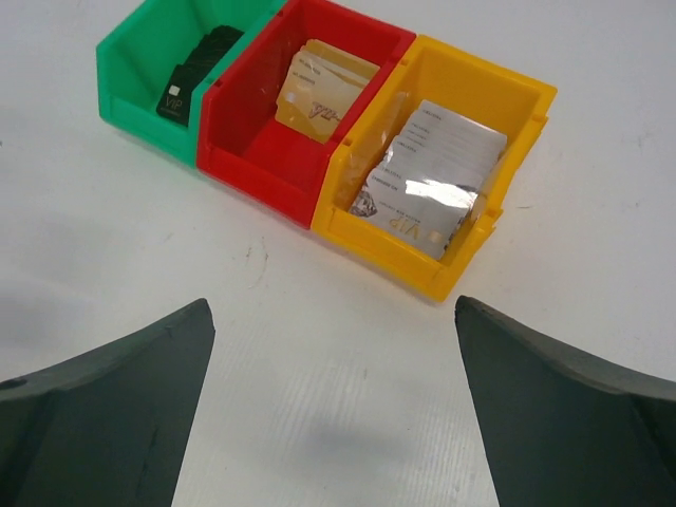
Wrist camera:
Input: How should I move, left or right, to get my gripper in line with the yellow bin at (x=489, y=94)?
Output: Right.
Input: what depth is the yellow bin at
(in mm)
Output: 336 millimetres.
